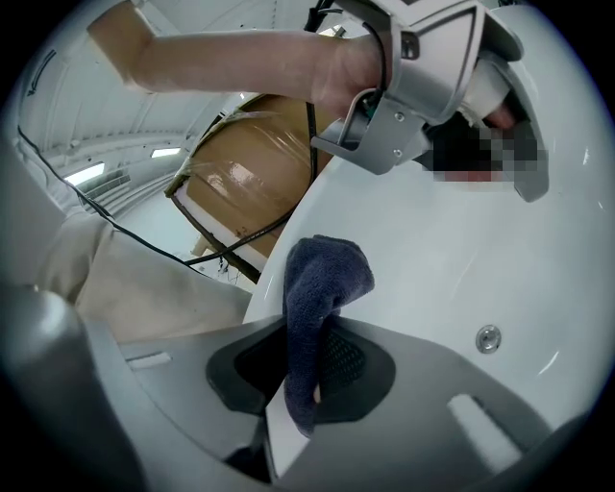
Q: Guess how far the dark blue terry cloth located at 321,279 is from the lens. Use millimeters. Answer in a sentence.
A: In camera coordinates, the dark blue terry cloth located at 321,279 has a depth of 89 mm.
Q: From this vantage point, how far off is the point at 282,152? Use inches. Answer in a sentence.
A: The point at 282,152 sits 7.3 in from the camera.
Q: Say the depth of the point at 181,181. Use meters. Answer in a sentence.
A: The point at 181,181 is at a depth of 0.170 m.
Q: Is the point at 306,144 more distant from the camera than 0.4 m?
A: nope
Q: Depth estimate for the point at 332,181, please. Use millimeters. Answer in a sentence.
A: Looking through the camera, the point at 332,181 is about 152 mm away.
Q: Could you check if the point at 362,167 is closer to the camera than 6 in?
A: yep
